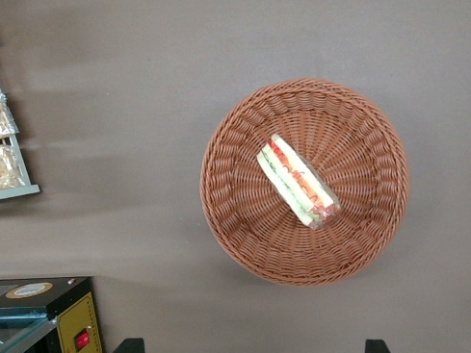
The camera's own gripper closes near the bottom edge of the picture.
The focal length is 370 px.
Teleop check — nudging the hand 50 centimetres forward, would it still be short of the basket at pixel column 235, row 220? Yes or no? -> No
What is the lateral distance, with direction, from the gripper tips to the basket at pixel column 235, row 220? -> Best guess: 6.3 centimetres left.
